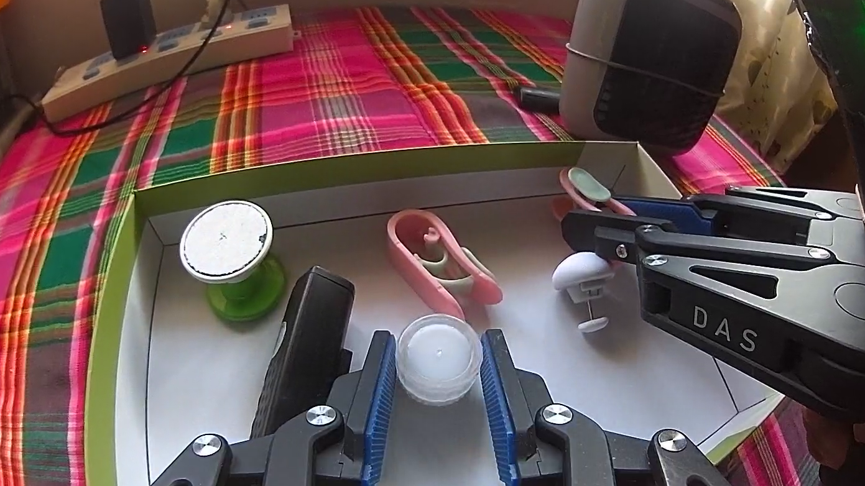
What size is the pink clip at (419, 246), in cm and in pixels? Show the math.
Real span ≈ 4.1 cm
Endpoints: (391, 217), (466, 296)
Span in the image = sqrt((466 - 391)^2 + (296 - 217)^2) = 109 px
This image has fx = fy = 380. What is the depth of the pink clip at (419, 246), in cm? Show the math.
Depth = focal length * real span / span in the image = 380 * 4.1 / 109 = 14.3 cm
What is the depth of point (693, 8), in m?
0.15
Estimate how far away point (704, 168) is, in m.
0.25
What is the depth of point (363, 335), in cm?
13.3
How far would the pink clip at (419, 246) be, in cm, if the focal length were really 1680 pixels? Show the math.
Depth = focal length * real span / span in the image = 1680 * 4.1 / 109 = 63.2 cm
